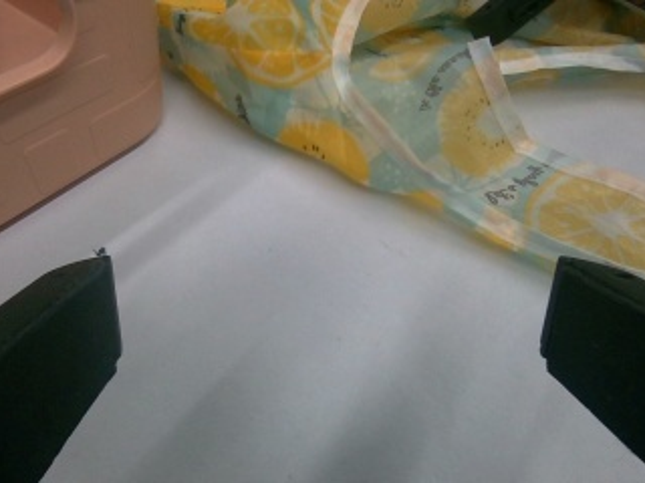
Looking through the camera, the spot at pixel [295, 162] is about 7.3 inches away.
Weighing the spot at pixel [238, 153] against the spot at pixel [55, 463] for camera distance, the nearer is the spot at pixel [55, 463].
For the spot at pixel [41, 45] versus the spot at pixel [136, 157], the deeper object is the spot at pixel [41, 45].
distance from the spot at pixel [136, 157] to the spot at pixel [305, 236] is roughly 3.0 inches
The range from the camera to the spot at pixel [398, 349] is 5.6 inches.
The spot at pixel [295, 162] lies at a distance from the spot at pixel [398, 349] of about 3.5 inches.
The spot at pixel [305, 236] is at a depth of 6.4 inches.
